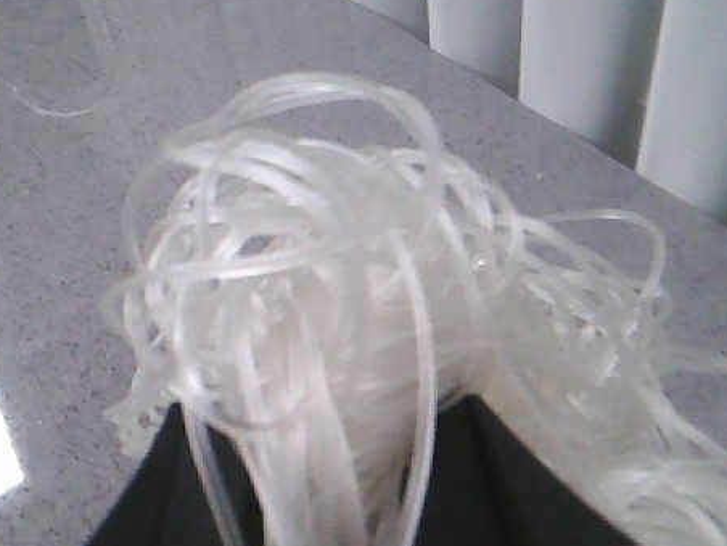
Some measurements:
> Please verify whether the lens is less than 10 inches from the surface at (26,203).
No.
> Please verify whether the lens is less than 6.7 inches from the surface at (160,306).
Yes.
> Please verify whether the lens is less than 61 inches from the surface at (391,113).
Yes.
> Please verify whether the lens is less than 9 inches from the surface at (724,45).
No.
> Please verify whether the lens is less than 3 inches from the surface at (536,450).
No.
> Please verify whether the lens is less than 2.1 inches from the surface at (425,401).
No.
